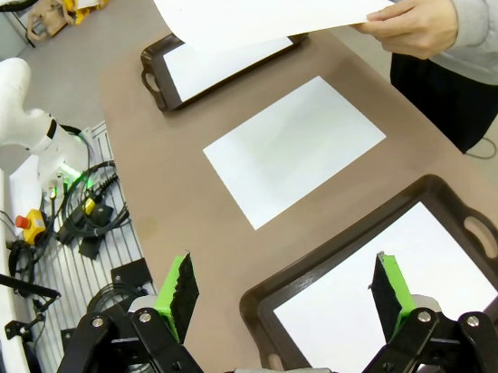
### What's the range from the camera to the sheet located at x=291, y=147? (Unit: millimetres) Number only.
619

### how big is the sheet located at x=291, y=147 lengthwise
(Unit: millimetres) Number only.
292

